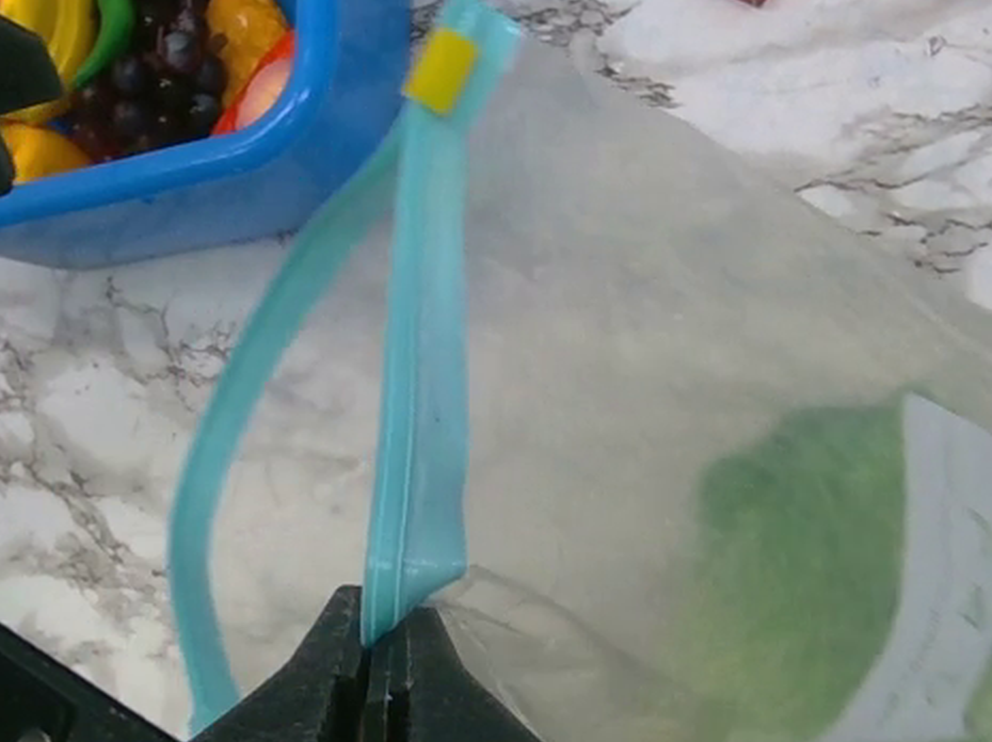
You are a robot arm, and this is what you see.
Query: From fingertips to the blue bin at (182,216), what's the distance? (in millimetres) Leave out the unit.
Result: 359
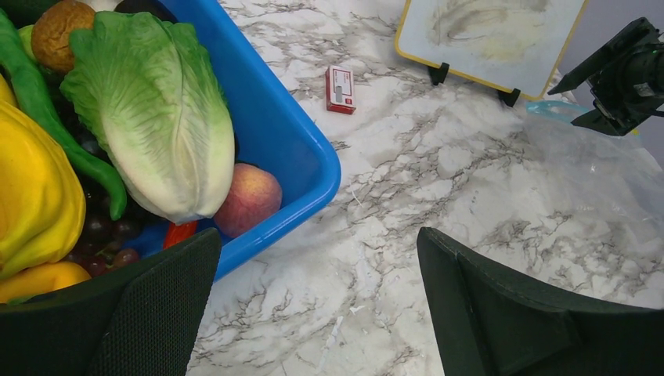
Query: From fingertips to the blue bin at (284,144), what's the distance? (in millimetres) Leave out the unit.
Result: 187
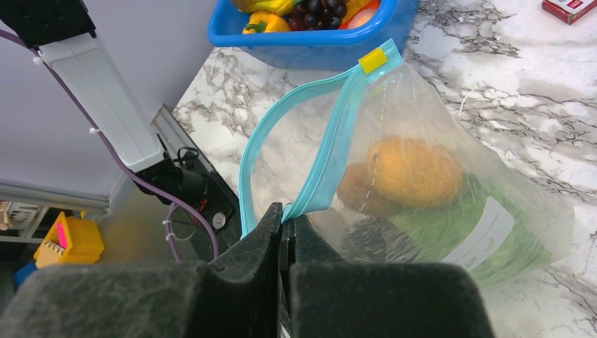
Query: From fingertips to the small red-and-white box at (564,13), what's the distance? (in millimetres) Leave out the unit.
Result: 381
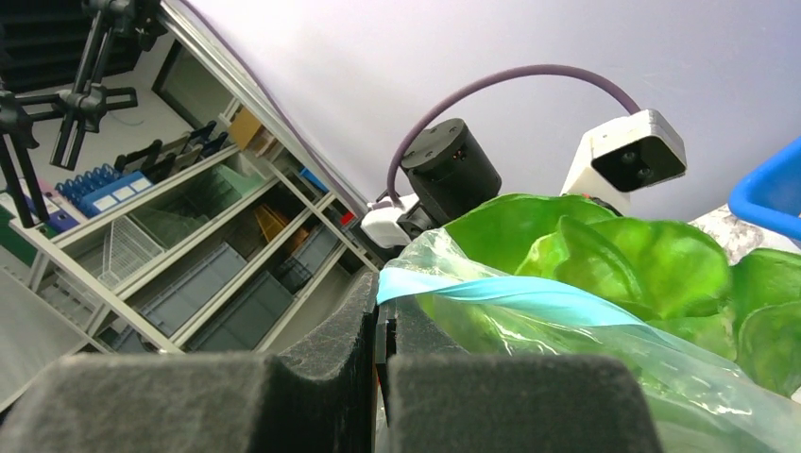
Query: From fingertips to the blue bin at (766,195), what's the distance? (in millimetres) Leave out the unit.
Result: 431
